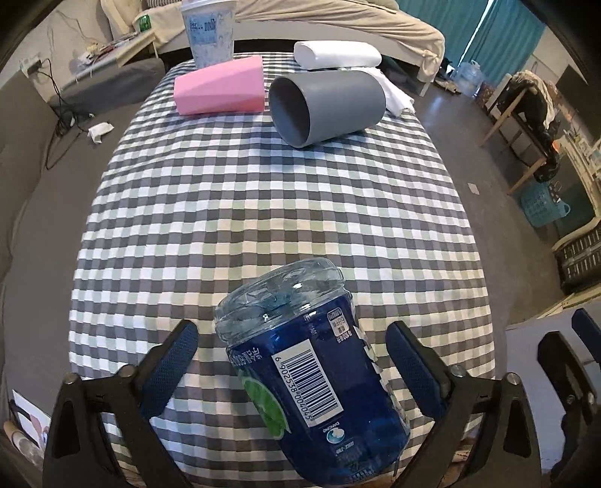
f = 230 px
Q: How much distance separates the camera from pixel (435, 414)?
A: ~5.6 cm
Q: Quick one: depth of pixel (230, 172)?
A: ~18.6 cm
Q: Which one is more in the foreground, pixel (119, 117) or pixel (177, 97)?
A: Pixel (177, 97)
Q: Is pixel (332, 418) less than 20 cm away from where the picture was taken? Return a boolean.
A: True
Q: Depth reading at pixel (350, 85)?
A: ~16.0 cm
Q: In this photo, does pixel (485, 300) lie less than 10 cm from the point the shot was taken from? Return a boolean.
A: False
